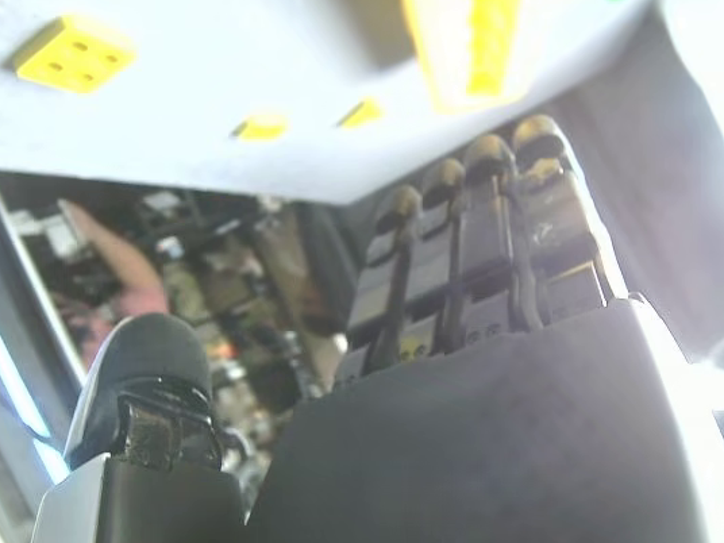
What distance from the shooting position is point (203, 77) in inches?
11.95

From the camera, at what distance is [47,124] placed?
0.28 metres

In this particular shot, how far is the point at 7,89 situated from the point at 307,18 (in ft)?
0.55

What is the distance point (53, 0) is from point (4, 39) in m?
0.03

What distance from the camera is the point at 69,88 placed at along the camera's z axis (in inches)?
9.92

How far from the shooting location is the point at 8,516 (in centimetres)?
35.4

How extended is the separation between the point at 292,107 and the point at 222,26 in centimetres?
12.1

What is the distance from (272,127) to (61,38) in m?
0.19

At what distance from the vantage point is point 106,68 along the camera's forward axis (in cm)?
25.1

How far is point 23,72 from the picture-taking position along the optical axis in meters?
0.23

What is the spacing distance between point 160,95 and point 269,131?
0.12 metres

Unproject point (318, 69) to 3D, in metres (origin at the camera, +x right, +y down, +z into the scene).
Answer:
(-0.033, -0.155, 0.353)

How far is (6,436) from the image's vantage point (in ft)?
1.24

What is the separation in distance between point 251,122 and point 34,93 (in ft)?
0.50

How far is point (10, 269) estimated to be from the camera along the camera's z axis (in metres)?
0.44

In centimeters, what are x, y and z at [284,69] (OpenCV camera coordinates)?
(-5.5, -14.6, 33.4)

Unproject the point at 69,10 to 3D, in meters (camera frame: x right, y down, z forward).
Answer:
(-0.133, -0.119, 0.218)

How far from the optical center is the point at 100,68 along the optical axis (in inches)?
9.82
